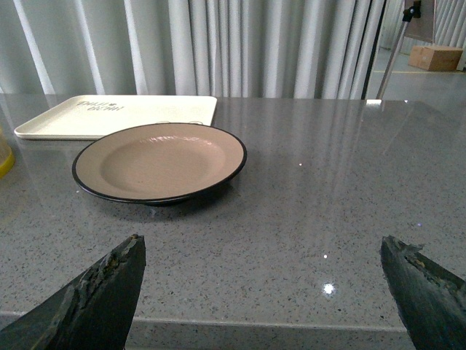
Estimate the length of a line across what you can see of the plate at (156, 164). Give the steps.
True span ≈ 21.3 cm
Edge pixels: (73, 164), (244, 164)
Span in pixels = 244 - 73 = 171 px
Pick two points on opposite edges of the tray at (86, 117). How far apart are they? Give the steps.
True span ≈ 37.8 cm
Edge pixels: (35, 117), (212, 117)
Span in pixels = 212 - 35 = 177 px
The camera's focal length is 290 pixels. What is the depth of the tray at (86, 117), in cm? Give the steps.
Depth = focal length · true span / span in pixels = 290 · 37.8 / 177 = 61.9 cm
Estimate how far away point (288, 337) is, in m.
0.226
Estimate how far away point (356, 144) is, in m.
0.538
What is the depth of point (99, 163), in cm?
38.0
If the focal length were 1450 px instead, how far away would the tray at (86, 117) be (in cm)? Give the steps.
Depth = focal length · true span / span in pixels = 1450 · 37.8 / 177 = 309.7 cm
